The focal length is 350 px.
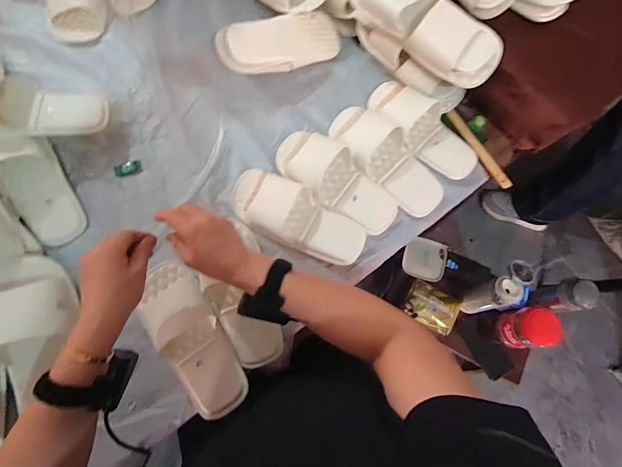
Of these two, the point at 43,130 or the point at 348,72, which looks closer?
the point at 43,130

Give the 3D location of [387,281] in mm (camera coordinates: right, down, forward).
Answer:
(263, 167, 1202)

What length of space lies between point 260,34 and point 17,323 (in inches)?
23.44

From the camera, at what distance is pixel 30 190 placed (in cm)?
57.2

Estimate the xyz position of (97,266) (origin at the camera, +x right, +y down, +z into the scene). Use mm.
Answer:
(-233, 35, 380)

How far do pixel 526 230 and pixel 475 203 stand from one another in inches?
8.23

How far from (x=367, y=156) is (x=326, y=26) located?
302mm

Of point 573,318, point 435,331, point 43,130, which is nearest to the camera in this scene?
point 43,130

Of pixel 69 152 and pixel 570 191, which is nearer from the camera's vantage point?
pixel 69 152

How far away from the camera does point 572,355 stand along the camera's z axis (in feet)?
3.846

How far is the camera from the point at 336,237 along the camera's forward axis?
1.867 ft

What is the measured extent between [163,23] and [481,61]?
1.995ft

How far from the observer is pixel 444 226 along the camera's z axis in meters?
1.313

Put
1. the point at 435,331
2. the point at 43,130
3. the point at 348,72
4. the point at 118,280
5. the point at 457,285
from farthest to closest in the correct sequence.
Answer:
the point at 457,285
the point at 435,331
the point at 348,72
the point at 43,130
the point at 118,280

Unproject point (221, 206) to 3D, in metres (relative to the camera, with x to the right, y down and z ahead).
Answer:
(-0.150, -0.046, 0.588)

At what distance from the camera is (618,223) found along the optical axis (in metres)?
1.258

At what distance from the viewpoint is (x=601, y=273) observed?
1295 mm

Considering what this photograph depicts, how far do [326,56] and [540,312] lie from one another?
0.756 m

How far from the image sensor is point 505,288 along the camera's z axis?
30.21 inches

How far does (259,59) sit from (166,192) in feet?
0.945

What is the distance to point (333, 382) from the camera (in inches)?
25.95

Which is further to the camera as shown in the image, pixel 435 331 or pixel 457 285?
pixel 457 285

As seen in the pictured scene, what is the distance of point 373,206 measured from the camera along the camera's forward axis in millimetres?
595
